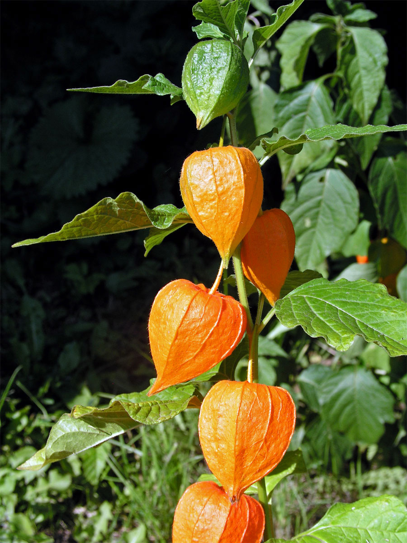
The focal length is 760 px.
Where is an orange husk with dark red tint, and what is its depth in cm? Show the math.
Pixel: (223, 194)
Edge pixels: (217, 147), (226, 265)
Apparent size = sqrt((226 - 217)**2 + (265 - 147)**2) = 118 px
Actual size ~ 5.1 cm
Distance from the camera = focal length * actual size / apparent size = 760 * 5.1 / 118 = 32.8 cm
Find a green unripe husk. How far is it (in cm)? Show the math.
Pixel: (214, 78)
Edge pixels: (200, 128), (223, 40)
Apparent size = sqrt((223 - 200)**2 + (128 - 40)**2) = 91 px
Actual size ~ 4.1 cm
Distance from the camera = focal length * actual size / apparent size = 760 * 4.1 / 91 = 34.2 cm
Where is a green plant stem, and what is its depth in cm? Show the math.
Pixel: (242, 284)
Edge pixels: (238, 245), (249, 331)
Apparent size = sqrt((249 - 238)**2 + (331 - 245)**2) = 87 px
Actual size ~ 4.2 cm
Distance from the camera = focal length * actual size / apparent size = 760 * 4.2 / 87 = 36.7 cm
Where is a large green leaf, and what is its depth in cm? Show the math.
Pixel: (109, 421)
Edge pixels: (18, 467), (194, 388)
Apparent size = sqrt((194 - 18)**2 + (467 - 388)**2) = 193 px
Actual size ~ 9.4 cm
Distance from the camera = focal length * actual size / apparent size = 760 * 9.4 / 193 = 37.0 cm
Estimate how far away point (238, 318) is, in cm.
33.7
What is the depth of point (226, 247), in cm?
33.5
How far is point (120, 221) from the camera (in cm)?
35.0
